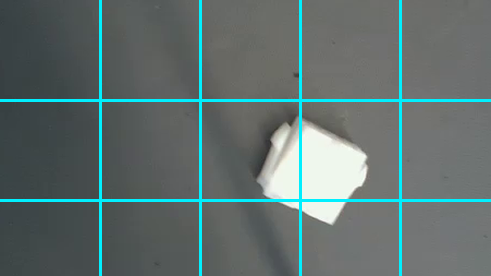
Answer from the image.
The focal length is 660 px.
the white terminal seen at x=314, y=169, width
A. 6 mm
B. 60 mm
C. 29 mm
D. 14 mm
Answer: C
